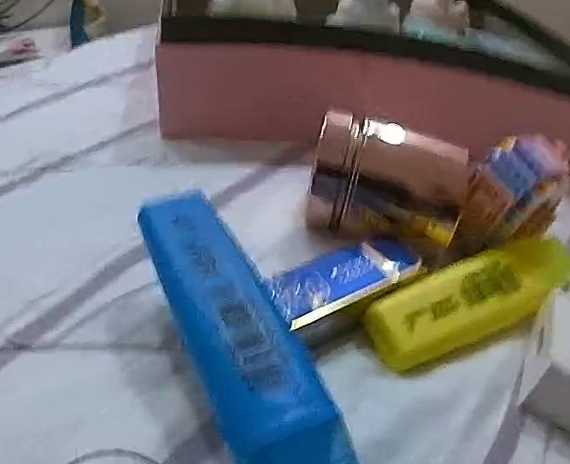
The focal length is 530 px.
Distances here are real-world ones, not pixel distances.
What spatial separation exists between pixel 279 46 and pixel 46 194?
11.4cm

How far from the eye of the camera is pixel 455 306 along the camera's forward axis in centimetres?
15.4

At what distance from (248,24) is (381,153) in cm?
8.6

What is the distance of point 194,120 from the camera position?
0.765 ft

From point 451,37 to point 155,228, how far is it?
0.270 meters

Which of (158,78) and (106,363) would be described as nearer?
(106,363)

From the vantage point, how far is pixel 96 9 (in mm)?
1118

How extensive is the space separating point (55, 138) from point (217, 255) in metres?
0.138

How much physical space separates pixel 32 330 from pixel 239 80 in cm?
14.0

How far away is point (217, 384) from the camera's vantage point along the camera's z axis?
105 millimetres

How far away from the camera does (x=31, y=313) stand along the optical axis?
13.9 centimetres

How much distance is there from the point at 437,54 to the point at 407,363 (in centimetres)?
15.0

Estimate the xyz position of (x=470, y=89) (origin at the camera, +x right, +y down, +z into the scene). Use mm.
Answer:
(91, -71, 238)

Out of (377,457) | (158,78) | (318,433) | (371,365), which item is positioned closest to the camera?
(318,433)

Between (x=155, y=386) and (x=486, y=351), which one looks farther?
(x=486, y=351)

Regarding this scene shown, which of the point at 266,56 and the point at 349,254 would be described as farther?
the point at 266,56

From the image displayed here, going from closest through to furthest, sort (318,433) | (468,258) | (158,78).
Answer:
(318,433) → (468,258) → (158,78)

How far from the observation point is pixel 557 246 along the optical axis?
0.191 metres

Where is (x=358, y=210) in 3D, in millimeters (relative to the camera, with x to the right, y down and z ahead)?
(25, -8, 176)

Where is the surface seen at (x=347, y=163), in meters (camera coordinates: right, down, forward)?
(0.021, -0.023, 0.170)

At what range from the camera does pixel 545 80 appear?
238mm

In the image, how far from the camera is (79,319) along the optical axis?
5.51 inches

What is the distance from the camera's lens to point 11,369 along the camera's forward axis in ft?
0.402
